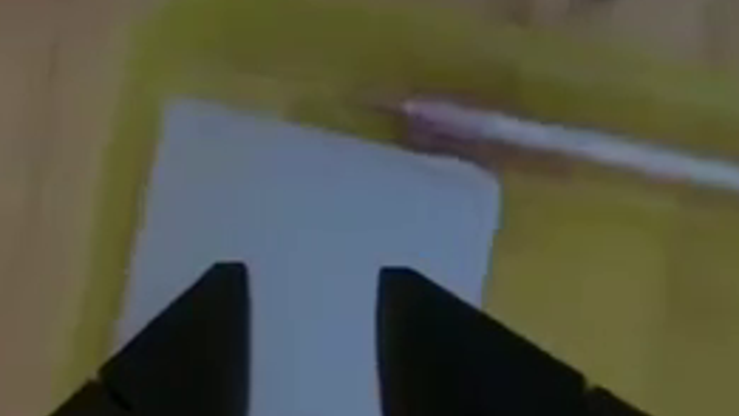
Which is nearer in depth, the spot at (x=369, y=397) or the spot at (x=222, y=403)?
the spot at (x=222, y=403)
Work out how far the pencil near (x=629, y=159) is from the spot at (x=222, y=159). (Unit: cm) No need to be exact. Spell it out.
ten centimetres
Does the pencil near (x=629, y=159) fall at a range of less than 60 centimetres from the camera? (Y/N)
Y
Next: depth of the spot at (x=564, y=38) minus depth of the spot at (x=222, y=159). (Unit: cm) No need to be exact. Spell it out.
three centimetres
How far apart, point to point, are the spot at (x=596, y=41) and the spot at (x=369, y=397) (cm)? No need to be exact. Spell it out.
eleven centimetres
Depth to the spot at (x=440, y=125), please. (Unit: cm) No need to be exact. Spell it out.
twenty-three centimetres
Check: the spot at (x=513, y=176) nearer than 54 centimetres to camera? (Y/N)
Y
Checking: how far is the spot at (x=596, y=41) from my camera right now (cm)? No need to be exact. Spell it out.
twenty-four centimetres
